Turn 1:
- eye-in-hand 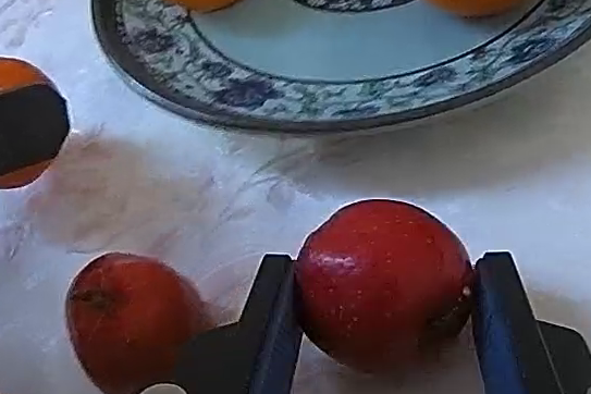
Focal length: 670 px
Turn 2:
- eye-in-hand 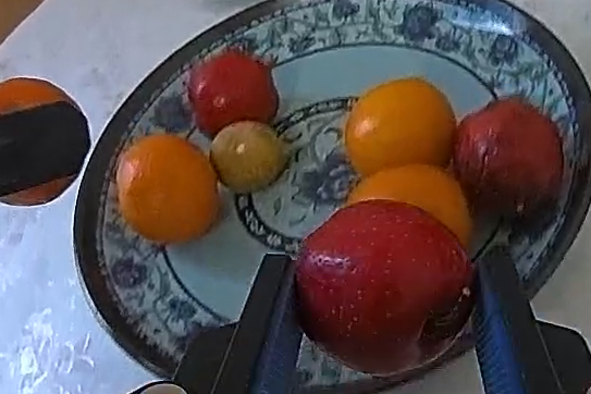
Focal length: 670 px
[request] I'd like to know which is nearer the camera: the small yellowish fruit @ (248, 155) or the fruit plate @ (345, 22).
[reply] small yellowish fruit
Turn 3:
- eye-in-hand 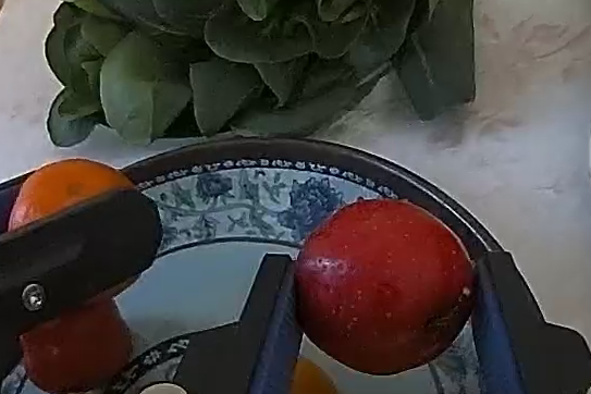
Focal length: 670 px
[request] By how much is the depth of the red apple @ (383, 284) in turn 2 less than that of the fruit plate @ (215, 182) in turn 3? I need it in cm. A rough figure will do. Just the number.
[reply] 9
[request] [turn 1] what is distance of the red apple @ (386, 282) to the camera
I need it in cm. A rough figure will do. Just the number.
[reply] 11
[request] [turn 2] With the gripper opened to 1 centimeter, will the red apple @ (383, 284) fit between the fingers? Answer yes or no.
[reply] no
